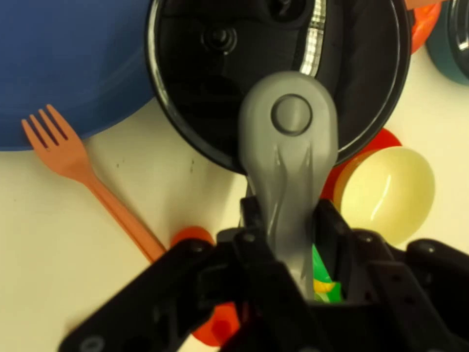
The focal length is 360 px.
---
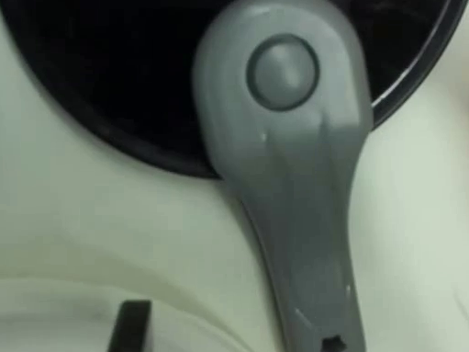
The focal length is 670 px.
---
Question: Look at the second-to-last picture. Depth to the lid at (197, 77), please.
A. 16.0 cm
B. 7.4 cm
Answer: A

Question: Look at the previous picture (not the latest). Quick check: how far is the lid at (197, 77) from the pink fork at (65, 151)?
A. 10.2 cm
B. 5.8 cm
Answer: A

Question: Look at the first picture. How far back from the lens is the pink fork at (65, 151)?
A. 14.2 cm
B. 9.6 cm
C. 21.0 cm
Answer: C

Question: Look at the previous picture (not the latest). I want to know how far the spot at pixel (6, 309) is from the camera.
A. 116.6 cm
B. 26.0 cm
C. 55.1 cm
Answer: B

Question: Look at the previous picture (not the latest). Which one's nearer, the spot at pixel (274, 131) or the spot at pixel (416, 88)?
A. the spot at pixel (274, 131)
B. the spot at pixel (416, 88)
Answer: A

